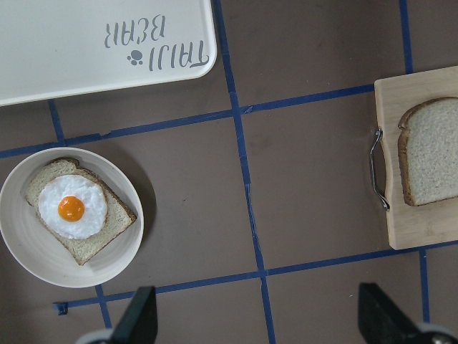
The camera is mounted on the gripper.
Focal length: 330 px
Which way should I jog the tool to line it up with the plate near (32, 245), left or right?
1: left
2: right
1
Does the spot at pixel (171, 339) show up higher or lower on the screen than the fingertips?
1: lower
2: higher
1
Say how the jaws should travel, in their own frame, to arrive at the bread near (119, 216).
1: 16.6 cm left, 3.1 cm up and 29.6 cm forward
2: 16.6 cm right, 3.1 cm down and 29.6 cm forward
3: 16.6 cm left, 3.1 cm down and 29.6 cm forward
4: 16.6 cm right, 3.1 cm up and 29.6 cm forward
3
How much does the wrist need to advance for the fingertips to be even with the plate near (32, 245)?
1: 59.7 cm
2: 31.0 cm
2
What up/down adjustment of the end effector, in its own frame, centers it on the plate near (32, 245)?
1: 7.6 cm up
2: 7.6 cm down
2
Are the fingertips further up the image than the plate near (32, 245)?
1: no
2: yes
1
